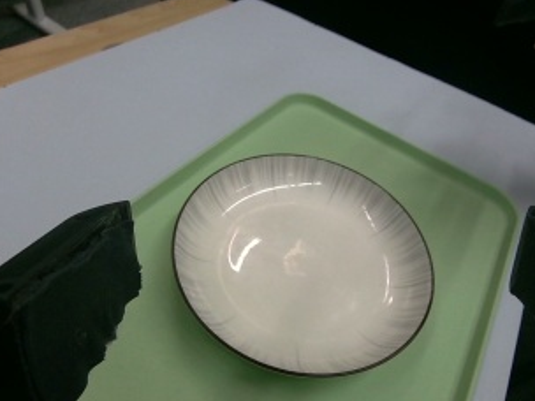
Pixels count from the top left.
Prompt: Toward the bowl at pixel (x=305, y=271): must the light green tray at pixel (x=171, y=371) shift left or right in the frame? Return JSON.
Response: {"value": "right"}

Prompt: Toward the bowl at pixel (x=305, y=271), does the light green tray at pixel (x=171, y=371) need to move up or down in the image? Return JSON.
Response: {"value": "up"}

Prompt: Is the bowl at pixel (x=305, y=271) less than 30 centimeters wide? Return JSON.
Response: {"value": true}

